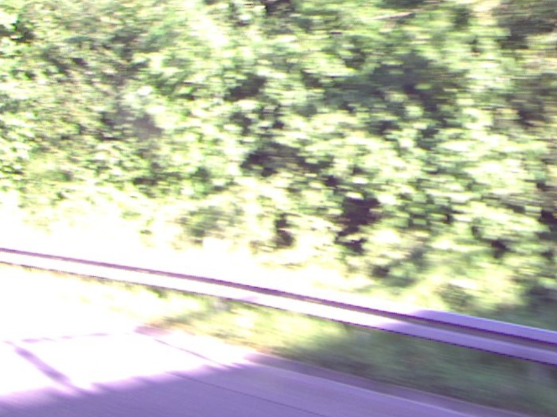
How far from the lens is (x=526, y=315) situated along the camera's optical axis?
10.8 meters

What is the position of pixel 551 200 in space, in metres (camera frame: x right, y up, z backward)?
(3.73, 0.09, -11.11)

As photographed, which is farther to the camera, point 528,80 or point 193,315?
point 528,80

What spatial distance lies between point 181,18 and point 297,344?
23.2ft

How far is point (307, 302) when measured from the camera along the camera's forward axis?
9470mm

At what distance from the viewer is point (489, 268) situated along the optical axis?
11.1m

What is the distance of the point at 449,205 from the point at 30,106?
9.37 metres

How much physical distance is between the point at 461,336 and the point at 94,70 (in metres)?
10.3

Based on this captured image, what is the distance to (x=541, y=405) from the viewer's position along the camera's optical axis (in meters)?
7.57

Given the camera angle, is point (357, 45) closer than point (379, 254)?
No

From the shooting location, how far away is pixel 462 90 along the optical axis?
40.7 feet

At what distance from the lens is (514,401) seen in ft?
25.4

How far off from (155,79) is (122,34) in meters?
1.35

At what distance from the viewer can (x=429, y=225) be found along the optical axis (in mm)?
12329

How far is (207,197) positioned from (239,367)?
621 centimetres

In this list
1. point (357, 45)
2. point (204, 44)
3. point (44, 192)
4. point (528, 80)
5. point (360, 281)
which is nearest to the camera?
point (528, 80)

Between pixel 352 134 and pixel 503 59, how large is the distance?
2590mm

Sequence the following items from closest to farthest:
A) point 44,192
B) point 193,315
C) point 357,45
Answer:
point 193,315 < point 357,45 < point 44,192

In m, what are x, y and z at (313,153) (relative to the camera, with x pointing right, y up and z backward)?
(0.58, 0.83, -13.15)

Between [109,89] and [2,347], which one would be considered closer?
[2,347]

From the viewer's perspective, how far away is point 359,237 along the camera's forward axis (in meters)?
13.7

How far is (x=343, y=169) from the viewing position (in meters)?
12.5

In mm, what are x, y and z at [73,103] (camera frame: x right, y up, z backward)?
(-3912, 1933, -16281)
